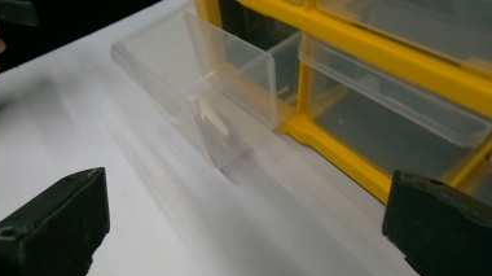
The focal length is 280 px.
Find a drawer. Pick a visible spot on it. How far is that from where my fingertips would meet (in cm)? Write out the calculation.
Where the fingertips would meet: pixel (239, 171), depth ~ 11.2 cm
Drawer: pixel (408, 130), depth ~ 17.2 cm
Ahead = object depth - fingertip depth = 17.2 - 11.2 = 6.0 cm
Right of the fingertips ~ 10.9 cm
Down from the fingertips ~ -2.2 cm
Straight-line distance = sqrt(ahead**2 + right**2 + down**2) = sqrt(6.0**2 + 10.9**2 + (-2.2)**2) = 12.6 cm
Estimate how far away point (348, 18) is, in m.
0.16
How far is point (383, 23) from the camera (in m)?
0.15
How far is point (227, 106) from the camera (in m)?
0.20
